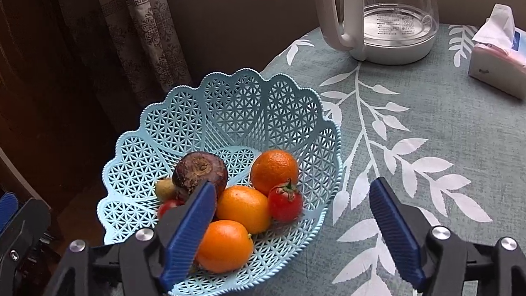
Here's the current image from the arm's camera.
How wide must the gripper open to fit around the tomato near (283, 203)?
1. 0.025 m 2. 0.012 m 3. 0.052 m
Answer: 1. 0.025 m
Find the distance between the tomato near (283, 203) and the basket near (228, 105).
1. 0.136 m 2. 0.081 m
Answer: 1. 0.136 m
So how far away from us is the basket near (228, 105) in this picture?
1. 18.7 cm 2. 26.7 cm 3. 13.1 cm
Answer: 2. 26.7 cm
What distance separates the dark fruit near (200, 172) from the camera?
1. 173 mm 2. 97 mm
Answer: 1. 173 mm
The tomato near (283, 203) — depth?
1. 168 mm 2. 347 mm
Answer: 1. 168 mm
